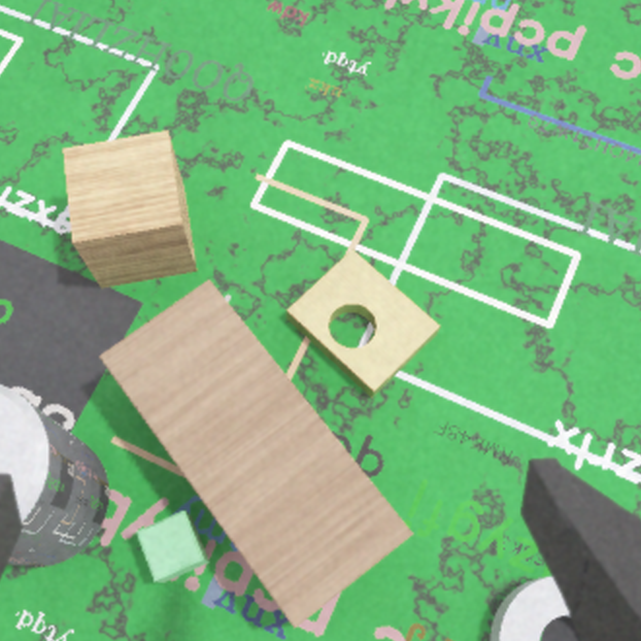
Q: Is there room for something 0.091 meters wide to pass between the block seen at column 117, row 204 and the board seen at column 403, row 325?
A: no
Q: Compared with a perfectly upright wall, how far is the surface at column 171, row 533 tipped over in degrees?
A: 90°
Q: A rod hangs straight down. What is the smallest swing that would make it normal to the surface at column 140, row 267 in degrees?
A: 90°
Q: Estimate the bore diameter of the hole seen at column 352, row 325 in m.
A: 0.027 meters
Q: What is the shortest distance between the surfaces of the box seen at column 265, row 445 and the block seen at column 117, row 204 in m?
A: 0.035 meters
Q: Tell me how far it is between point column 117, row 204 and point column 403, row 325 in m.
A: 0.170 meters
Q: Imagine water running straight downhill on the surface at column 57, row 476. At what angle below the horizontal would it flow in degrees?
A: 90°
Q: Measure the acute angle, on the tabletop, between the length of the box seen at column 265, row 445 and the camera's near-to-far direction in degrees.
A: 41°
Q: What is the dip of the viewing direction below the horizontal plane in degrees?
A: 68°
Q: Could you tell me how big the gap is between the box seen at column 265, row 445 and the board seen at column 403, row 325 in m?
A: 0.031 meters
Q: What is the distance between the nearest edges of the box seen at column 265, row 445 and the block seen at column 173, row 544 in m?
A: 0.011 meters
